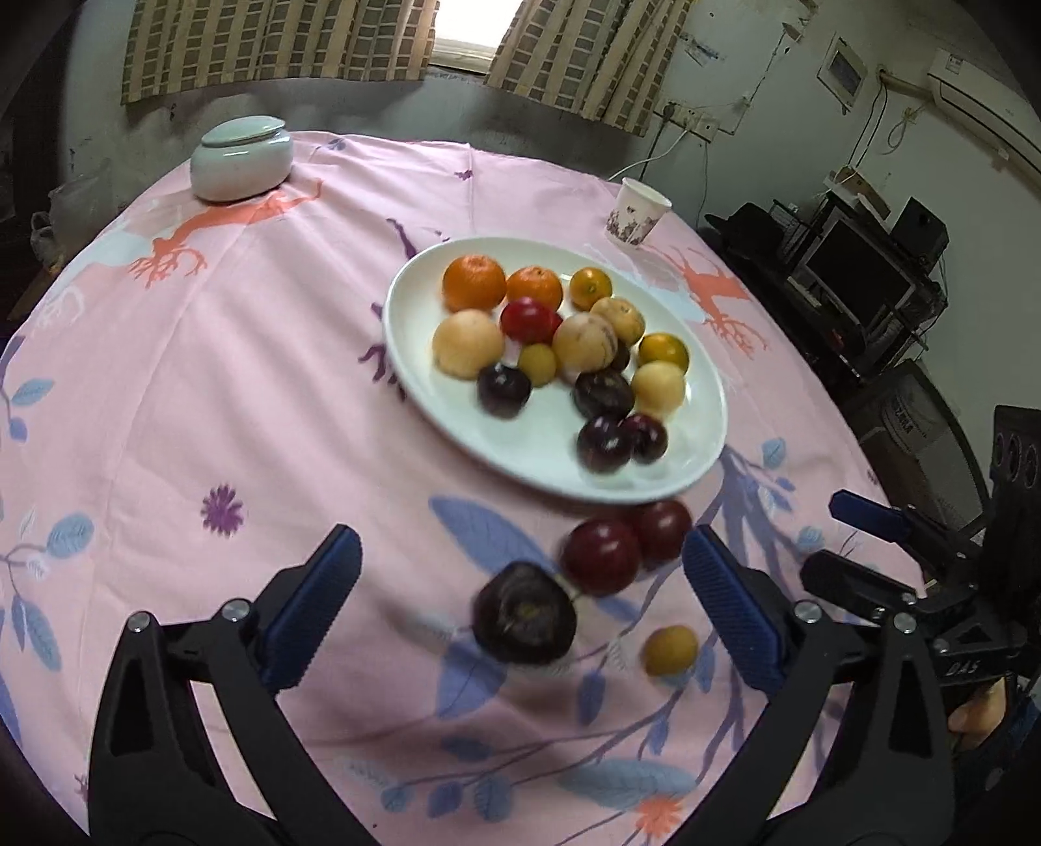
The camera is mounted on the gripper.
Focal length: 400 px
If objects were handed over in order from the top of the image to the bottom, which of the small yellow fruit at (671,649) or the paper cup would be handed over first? the paper cup
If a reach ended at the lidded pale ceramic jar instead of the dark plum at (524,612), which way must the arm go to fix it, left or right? right
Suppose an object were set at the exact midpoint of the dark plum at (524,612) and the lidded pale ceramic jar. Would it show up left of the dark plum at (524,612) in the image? yes
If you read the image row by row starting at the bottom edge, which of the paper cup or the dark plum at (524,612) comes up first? the dark plum
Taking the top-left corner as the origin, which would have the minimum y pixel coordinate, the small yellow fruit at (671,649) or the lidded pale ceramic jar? the lidded pale ceramic jar
